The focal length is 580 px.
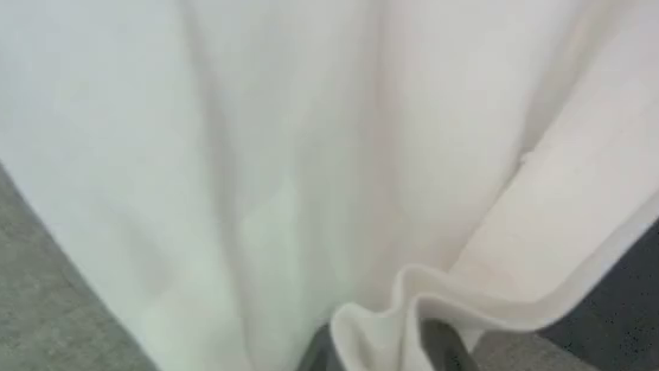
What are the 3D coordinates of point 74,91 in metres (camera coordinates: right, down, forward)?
(-0.042, -0.015, 0.104)

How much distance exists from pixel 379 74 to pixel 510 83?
0.025 meters

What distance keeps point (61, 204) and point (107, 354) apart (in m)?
0.026

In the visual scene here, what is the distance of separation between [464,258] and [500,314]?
0.013m

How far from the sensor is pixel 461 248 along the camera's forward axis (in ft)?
0.352

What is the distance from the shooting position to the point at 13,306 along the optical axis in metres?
0.100

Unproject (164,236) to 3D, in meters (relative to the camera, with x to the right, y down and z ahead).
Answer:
(-0.027, 0.009, 0.101)

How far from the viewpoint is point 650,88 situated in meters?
0.113

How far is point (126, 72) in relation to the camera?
0.343 ft

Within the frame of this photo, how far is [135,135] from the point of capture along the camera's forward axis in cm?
10.3

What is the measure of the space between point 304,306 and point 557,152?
2.23 inches

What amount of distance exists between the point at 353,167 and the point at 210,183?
2.5cm

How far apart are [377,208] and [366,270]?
1.2 cm

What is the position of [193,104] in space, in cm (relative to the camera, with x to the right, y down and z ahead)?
(-2.3, -1.3, 10.4)

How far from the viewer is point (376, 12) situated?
0.364 feet

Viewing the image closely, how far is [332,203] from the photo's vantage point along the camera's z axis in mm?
105

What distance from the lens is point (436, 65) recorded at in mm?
111

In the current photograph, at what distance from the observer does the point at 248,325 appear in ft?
0.325
